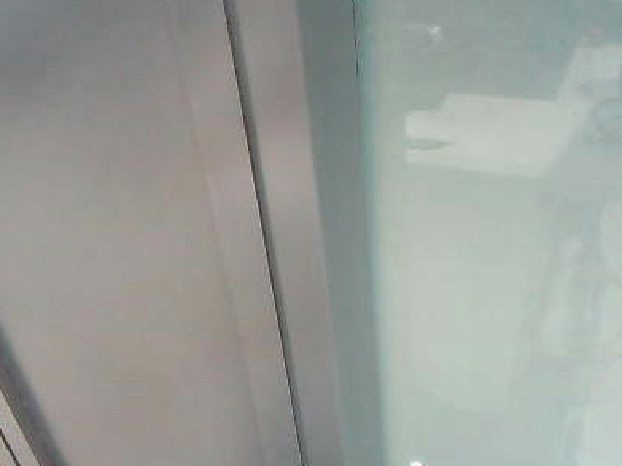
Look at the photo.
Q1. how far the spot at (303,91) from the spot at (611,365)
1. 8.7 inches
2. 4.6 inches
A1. 1. 8.7 inches

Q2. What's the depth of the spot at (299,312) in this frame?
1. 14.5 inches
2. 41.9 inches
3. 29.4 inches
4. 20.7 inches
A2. 1. 14.5 inches

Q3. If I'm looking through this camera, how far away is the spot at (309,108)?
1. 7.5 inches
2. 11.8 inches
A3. 2. 11.8 inches

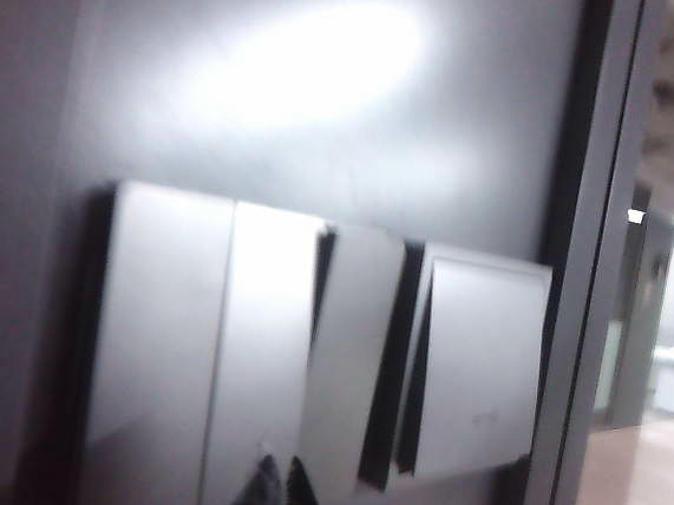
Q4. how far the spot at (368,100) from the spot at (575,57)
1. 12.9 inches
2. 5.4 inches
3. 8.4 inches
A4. 2. 5.4 inches

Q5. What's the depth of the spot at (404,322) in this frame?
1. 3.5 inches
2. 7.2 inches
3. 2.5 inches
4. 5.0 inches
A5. 2. 7.2 inches

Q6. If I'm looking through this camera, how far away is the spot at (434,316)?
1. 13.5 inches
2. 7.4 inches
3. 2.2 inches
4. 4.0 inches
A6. 2. 7.4 inches

